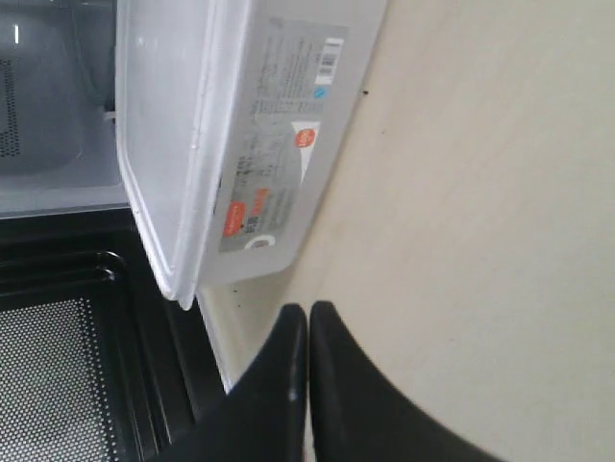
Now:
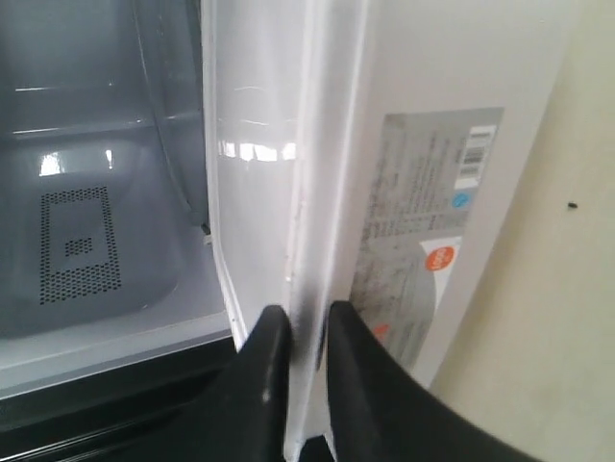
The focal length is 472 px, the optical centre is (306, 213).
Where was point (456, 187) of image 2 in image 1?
[317, 82]
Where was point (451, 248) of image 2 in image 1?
[312, 131]
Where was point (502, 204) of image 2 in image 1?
[349, 100]
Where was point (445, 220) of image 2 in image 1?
[307, 103]
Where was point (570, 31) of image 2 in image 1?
out of view
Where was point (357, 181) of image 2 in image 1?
[245, 56]
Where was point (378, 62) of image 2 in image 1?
out of view
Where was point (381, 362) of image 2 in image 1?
on the gripper
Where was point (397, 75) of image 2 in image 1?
out of view
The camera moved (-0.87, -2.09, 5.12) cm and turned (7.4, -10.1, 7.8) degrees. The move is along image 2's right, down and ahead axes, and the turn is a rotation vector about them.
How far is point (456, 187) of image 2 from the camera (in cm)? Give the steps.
Match in image 1: (317, 82)
Lens distortion: small
With the camera's turn undone = (317, 82) rotated by (-7.4, 10.1, -7.8) degrees = (386, 138)
Disparity in x = 386 - 456 = -70 px
Pixels from centre = 386 - 306 = 80 px
Depth = (focal length * move right - pixels from centre * move ahead) / disparity = (472 * (-0.87) - 80 * 5.12) / (-70) = (-410.64 - 409.6) / (-70) = -820.24 / (-70) = 11.7 cm
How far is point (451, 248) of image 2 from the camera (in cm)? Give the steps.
Match in image 1: (312, 131)
Lens distortion: small
With the camera's turn undone = (312, 131) rotated by (-7.4, 10.1, -7.8) degrees = (388, 186)
Disparity in x = 388 - 451 = -63 px
Pixels from centre = 388 - 306 = 82 px
Depth = (focal length * move right - pixels from centre * move ahead) / disparity = (472 * (-0.87) - 82 * 5.12) / (-63) = (-410.64 - 419.84) / (-63) = -830.48 / (-63) = 13.2 cm
